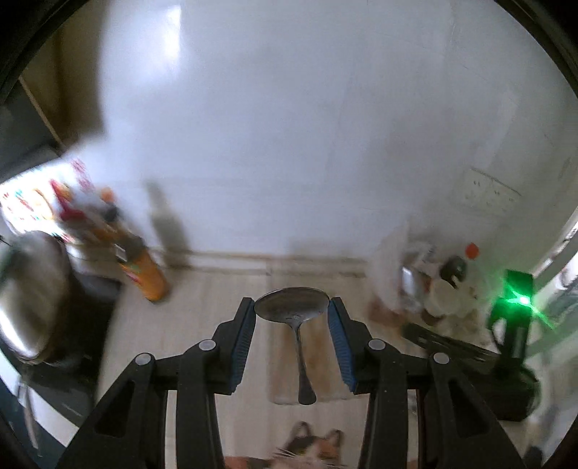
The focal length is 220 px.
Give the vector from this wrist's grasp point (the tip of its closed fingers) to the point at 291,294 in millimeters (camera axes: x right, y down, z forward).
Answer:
(0, -5, -6)

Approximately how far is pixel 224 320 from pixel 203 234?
7.25 inches

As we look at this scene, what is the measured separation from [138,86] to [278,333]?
49.3cm

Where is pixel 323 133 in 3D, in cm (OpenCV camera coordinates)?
(4.4, -14.9, 27.5)

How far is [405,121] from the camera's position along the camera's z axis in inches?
9.80

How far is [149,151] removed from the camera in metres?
0.279

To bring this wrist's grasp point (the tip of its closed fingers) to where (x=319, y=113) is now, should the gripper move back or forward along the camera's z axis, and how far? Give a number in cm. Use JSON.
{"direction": "forward", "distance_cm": 12.2}

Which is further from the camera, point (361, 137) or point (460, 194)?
point (460, 194)

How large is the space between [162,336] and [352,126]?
19.94 inches

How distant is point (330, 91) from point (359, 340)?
0.272 meters

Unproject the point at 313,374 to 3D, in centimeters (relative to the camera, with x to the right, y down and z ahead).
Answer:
(4.3, 25.1, 36.6)

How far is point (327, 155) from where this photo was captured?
303mm

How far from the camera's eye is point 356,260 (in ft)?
1.651

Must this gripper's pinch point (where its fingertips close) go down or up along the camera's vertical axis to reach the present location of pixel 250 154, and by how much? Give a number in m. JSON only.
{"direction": "up", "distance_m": 0.163}

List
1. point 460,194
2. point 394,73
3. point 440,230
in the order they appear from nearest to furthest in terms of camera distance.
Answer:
point 394,73 < point 460,194 < point 440,230

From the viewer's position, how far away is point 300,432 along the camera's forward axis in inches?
11.26

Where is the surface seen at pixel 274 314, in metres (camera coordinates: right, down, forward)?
(-0.010, 0.042, 0.125)

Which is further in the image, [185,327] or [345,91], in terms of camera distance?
[185,327]

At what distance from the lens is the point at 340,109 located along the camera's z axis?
245 mm

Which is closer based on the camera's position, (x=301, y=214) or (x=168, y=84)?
(x=168, y=84)

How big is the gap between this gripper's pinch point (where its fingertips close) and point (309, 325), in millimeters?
331

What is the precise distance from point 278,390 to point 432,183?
46.8 centimetres

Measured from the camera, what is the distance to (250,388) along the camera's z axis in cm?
33.5

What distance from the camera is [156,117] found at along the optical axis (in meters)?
0.237

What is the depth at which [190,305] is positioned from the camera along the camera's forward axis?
430 mm

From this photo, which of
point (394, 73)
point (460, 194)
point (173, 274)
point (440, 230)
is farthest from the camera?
point (173, 274)

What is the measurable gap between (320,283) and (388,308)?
0.165m
